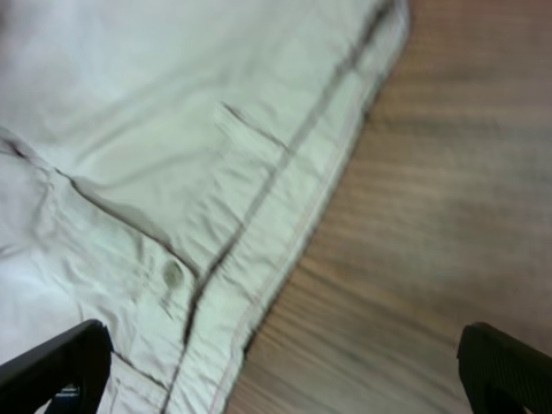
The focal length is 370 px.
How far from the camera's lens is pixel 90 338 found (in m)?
0.086

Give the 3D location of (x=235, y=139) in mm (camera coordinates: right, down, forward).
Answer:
(-26, -44, 245)

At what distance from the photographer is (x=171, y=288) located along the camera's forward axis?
26.4cm

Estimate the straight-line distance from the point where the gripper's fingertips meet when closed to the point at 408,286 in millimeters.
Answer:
116

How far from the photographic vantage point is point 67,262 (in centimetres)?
31.8

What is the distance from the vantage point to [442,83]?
0.188 metres

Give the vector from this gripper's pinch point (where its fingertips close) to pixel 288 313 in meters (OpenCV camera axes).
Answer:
(0.005, 0.029, 0.126)

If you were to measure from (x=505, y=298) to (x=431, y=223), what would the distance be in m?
0.047

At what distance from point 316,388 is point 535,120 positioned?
177mm

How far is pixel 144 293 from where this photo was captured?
0.275 meters

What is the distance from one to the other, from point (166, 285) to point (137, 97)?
5.75 inches

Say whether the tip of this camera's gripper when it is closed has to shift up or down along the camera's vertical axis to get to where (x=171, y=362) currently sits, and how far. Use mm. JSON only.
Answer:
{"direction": "down", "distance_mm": 73}

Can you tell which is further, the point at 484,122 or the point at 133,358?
the point at 133,358

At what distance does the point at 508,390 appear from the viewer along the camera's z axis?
0.246 ft

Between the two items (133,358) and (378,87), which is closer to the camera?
(378,87)

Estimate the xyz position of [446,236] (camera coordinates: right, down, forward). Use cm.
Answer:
(8.5, 1.5, 18.3)

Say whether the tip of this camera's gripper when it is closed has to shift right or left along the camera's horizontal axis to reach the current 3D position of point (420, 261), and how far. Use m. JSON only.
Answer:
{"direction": "right", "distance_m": 0.072}

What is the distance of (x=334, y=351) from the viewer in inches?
8.13

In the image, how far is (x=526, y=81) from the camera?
0.170 meters

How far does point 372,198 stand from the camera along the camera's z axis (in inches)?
7.93

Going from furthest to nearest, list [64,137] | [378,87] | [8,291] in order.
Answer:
[8,291], [64,137], [378,87]

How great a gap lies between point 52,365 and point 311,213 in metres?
0.160

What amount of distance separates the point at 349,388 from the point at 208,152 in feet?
0.554

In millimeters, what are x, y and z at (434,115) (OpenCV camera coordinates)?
(81, -47, 189)

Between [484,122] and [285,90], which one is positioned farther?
[285,90]

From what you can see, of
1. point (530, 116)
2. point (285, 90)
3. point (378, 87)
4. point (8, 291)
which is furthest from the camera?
point (8, 291)

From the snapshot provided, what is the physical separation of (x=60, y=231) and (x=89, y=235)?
0.038m
